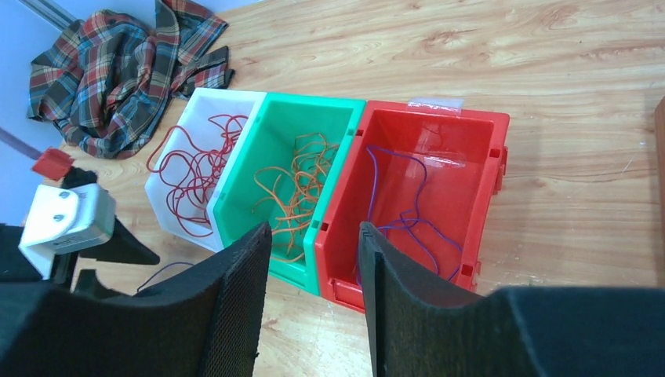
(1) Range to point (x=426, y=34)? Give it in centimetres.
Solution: I'd estimate 41.1 centimetres.
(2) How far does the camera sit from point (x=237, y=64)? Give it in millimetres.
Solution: I'd estimate 544 millimetres.
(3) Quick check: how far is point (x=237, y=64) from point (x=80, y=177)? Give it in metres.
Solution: About 0.350 metres.
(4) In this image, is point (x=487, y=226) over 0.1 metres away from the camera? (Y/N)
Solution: Y
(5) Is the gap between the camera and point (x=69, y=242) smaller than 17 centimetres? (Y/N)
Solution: N
